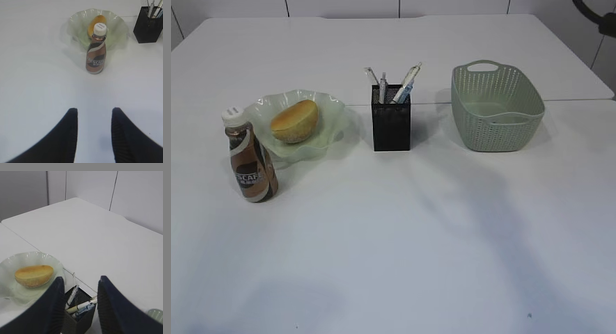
Can you tell if the coffee at x=96, y=54 is more than 30 centimetres away from the camera?
a. No b. Yes
Answer: b.
Distance of the point at x=119, y=121 from the lens?
a. 6.0 centimetres b. 9.6 centimetres c. 3.8 centimetres
Answer: b.
Where along the depth axis is the point at x=144, y=123, counting from the camera?
a. 85.5 centimetres b. 22.2 centimetres c. 43.6 centimetres
Answer: c.
Check if the point at x=31, y=43 is closer to camera than the point at x=74, y=137.
a. No b. Yes
Answer: a.
If I drew a straight line from the coffee at x=96, y=54 to the point at x=22, y=78, how long would it be?
a. 9.5 centimetres b. 35.6 centimetres c. 14.8 centimetres d. 23.0 centimetres
Answer: d.
Which of these is closer to the viewer: the point at x=58, y=25 or the point at x=23, y=70?
a. the point at x=23, y=70 b. the point at x=58, y=25
Answer: a.
Where along the depth axis is the point at x=22, y=78, counting from the camera?
a. 5.1 centimetres b. 10.9 centimetres c. 50.4 centimetres d. 23.5 centimetres
Answer: c.
